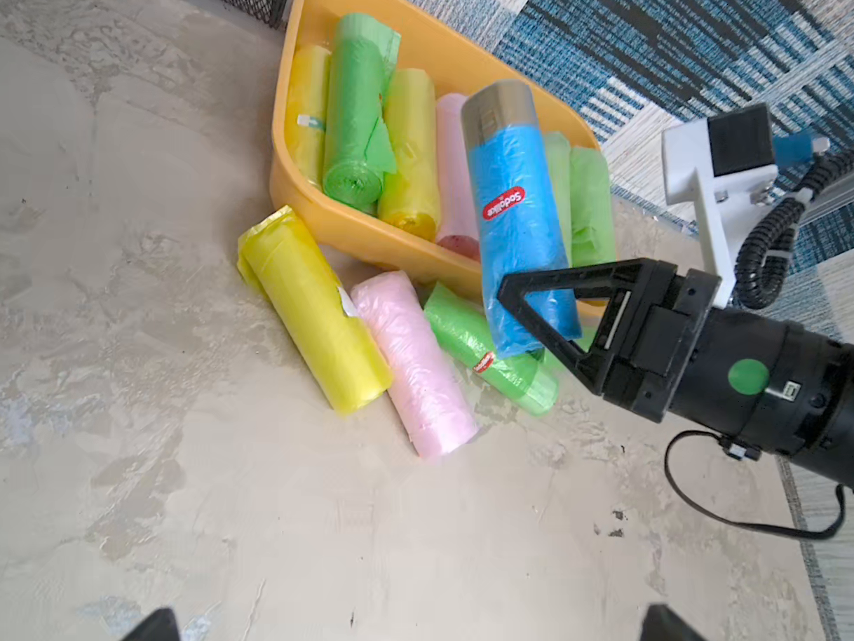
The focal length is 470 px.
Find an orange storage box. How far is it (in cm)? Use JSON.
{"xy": [449, 43], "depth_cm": 45.3}
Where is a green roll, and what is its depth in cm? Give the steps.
Position in the image: (513, 381)
Opposite edges: (423, 305), (557, 395)
Size in pixels = √((557 − 423)² + (395 − 305)²) = 161 px
Real size ≈ 14.2 cm
Depth = focal length × real size / size in pixels = 470 × 14.2 / 161 = 41.5 cm
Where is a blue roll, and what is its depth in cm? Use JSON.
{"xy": [524, 227], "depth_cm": 28.5}
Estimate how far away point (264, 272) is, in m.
0.322
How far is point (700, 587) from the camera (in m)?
0.488
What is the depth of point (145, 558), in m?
0.264
